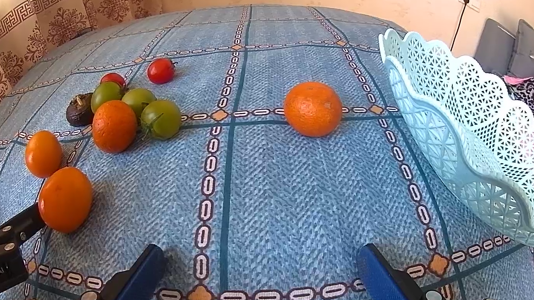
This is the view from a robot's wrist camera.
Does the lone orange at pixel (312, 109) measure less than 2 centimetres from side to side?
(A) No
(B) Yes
(A)
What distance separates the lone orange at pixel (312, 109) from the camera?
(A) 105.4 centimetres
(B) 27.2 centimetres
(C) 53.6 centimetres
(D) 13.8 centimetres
(D)
